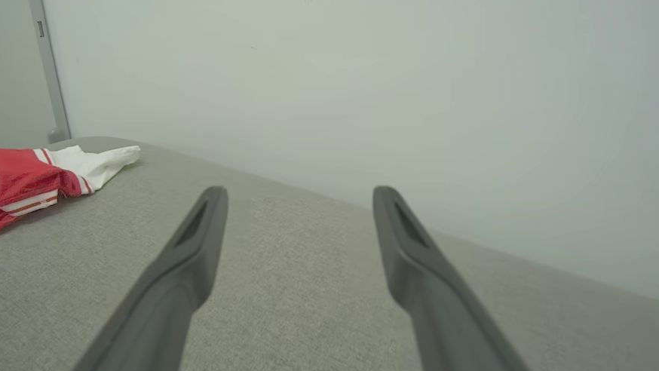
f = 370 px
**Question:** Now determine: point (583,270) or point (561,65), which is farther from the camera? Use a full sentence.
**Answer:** Between point (583,270) and point (561,65), the more distant from the lens is point (583,270).

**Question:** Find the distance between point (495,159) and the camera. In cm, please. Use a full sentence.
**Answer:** Point (495,159) is at a depth of 55.7cm.

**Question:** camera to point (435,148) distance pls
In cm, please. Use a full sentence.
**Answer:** Measured from the camera, point (435,148) is 58.3cm away.

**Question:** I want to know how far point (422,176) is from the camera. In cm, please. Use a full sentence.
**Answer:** The distance from the camera to point (422,176) comes out to 60.8cm.

